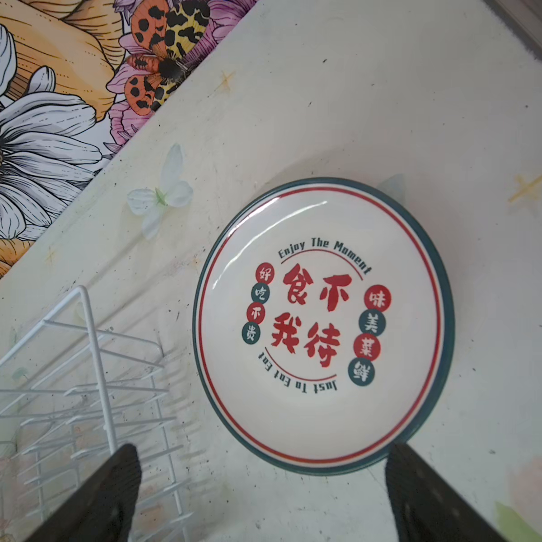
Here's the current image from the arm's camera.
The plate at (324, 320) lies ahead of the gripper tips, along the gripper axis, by 0.13 meters.
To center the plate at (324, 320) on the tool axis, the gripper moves 0.05 meters to the right and 0.04 meters down.
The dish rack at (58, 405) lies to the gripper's left.
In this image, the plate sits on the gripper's right.
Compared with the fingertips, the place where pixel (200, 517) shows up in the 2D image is lower.
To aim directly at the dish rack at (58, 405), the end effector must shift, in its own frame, down.
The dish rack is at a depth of 0.42 meters.
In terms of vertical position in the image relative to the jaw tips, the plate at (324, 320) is further up.
